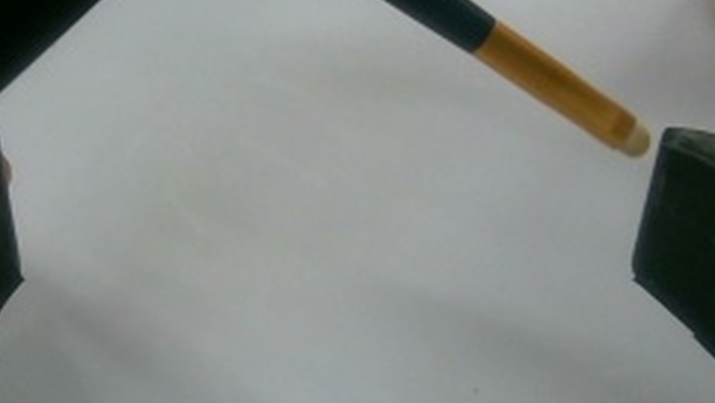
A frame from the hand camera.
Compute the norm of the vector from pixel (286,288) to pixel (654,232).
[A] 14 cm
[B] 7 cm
[A] 14 cm
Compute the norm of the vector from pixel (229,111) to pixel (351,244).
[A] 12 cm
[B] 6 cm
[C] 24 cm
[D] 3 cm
[A] 12 cm
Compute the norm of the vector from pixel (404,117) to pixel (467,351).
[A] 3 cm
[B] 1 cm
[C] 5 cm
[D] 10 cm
[D] 10 cm
